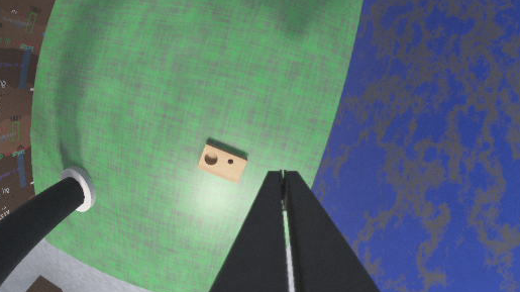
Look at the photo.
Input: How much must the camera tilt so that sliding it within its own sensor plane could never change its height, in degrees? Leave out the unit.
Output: 14
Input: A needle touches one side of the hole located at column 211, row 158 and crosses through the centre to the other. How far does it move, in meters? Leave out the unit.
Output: 0.020
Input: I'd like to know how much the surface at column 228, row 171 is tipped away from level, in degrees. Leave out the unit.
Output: 0
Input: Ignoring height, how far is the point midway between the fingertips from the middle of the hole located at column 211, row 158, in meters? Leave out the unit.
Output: 0.080
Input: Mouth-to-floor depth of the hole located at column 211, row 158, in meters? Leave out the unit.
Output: 0.014
